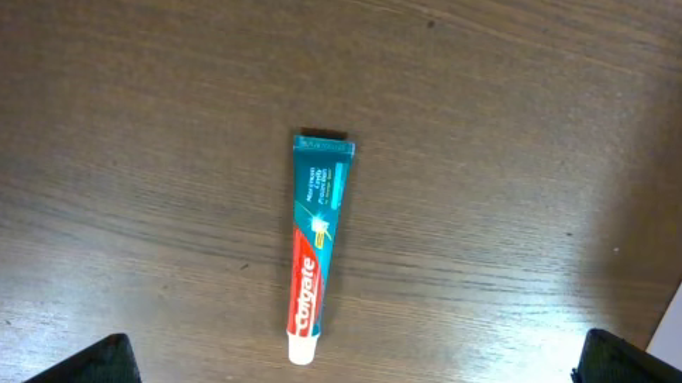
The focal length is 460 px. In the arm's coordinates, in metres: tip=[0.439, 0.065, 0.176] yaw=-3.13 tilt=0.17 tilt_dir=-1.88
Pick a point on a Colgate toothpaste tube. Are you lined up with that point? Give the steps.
Colgate toothpaste tube: pixel (324, 157)
Going straight down, the gripper lands at: (345, 164)
Offset right in the image ~ -0.011 m
Offset up in the image ~ 0.004 m
Image right, in the arm's axes = (cos(yaw), sin(yaw)) = (cos(-3.13), sin(-3.13)) = (-1.000, -0.012)
Image up, in the arm's axes = (-sin(yaw), cos(yaw)) = (0.012, -1.000)
Move = offset right * image right + offset up * image up = -0.011 * (-1.000, -0.012) + 0.004 * (0.012, -1.000) = (0.011, -0.004) m
Goal = tip + move = (0.439, 0.065) + (0.011, -0.004) = (0.450, 0.061) m
Length of the move = sqrt(0.011**2 + (-0.004)**2) = 0.012 m
Lined up (within 0.02 m)? 0.012 < 0.02, so yes
